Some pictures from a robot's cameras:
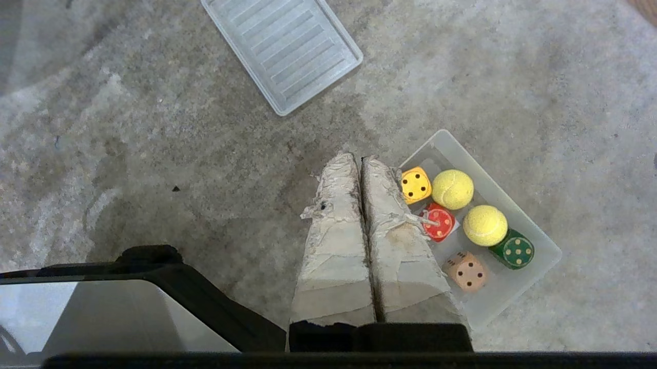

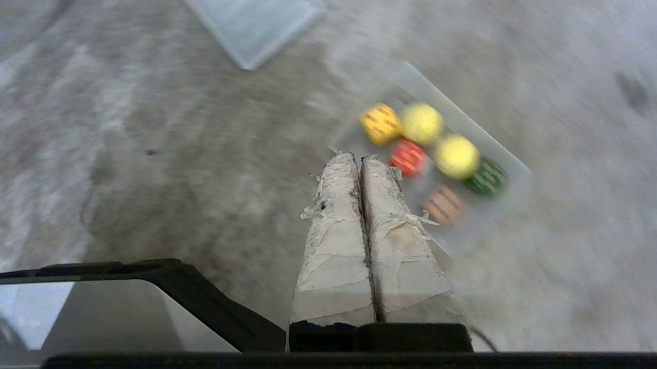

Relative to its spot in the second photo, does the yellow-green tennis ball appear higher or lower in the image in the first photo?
lower
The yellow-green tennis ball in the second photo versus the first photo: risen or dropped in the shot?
risen
